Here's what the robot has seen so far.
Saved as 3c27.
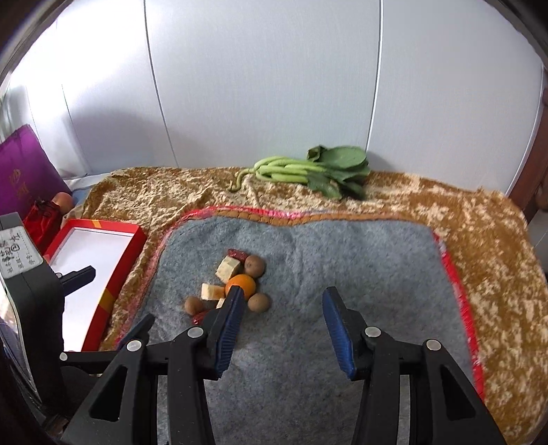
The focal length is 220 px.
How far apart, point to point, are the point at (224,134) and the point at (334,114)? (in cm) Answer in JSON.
{"value_cm": 20.0}

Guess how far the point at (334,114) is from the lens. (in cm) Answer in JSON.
{"value_cm": 30.5}

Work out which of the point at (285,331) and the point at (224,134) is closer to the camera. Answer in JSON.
{"value": "point at (285,331)"}

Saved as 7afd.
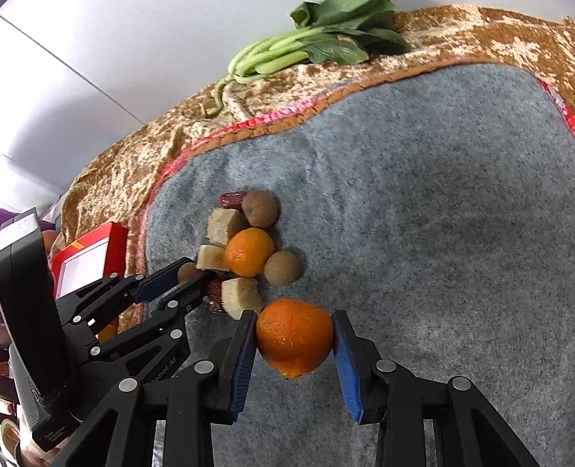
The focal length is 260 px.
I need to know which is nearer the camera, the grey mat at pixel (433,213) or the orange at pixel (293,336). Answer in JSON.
{"value": "orange"}

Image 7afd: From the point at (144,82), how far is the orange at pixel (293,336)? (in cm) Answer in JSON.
{"value_cm": 37.9}

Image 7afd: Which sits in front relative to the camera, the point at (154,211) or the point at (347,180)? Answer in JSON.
{"value": "point at (347,180)"}

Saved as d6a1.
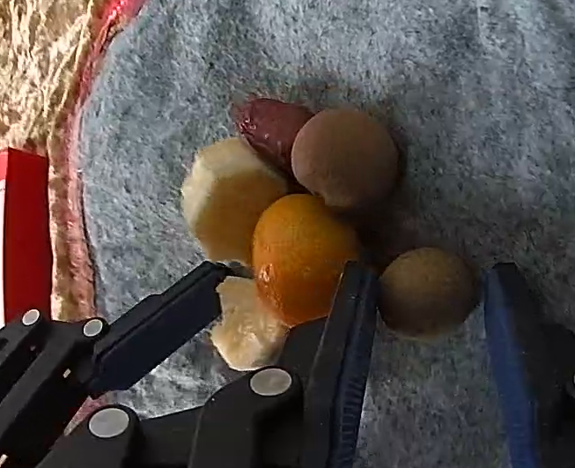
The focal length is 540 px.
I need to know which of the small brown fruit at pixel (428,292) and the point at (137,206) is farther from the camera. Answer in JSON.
{"value": "point at (137,206)"}

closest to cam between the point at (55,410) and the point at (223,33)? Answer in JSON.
{"value": "point at (55,410)"}

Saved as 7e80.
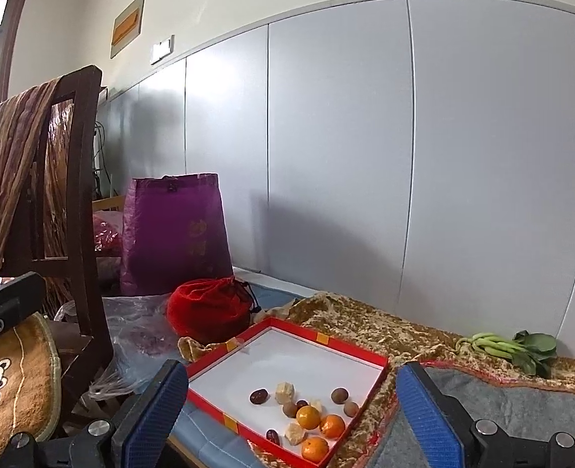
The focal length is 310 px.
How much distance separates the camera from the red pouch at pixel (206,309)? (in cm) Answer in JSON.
{"value_cm": 55.9}

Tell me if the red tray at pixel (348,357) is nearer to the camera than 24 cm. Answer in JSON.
{"value": false}

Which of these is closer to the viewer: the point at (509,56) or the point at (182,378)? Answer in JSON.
{"value": "point at (182,378)"}

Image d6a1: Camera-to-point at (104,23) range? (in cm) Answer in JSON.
{"value_cm": 22.2}

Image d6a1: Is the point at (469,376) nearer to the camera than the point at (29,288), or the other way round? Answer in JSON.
{"value": "point at (469,376)"}

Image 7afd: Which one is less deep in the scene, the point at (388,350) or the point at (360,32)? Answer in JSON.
{"value": "point at (388,350)"}

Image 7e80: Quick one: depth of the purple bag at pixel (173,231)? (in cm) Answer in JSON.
{"value_cm": 63.1}

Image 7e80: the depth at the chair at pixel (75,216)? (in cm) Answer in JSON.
{"value_cm": 42.7}

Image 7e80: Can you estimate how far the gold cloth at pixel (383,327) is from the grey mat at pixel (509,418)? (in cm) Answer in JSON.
{"value_cm": 33.7}

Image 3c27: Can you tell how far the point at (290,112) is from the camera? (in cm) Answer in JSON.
{"value_cm": 32.0}

